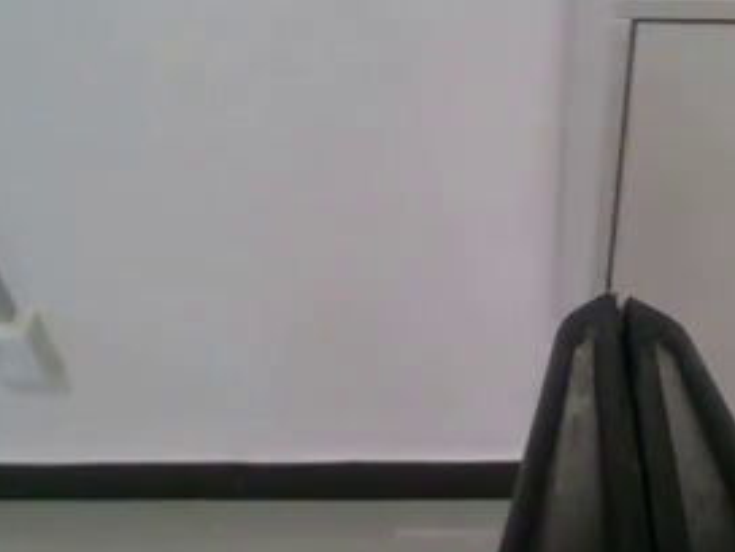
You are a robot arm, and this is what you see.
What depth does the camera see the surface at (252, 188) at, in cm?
95.1 cm

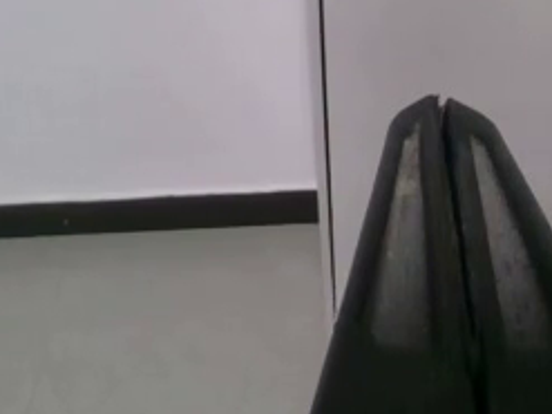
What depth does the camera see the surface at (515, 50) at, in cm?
63.6 cm

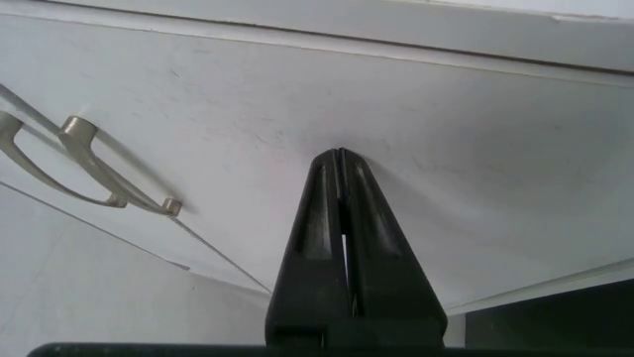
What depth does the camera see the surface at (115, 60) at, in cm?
12.3 cm

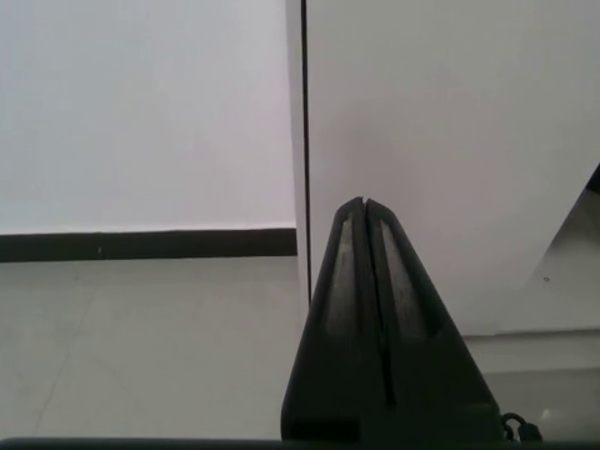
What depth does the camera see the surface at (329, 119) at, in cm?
32.3 cm

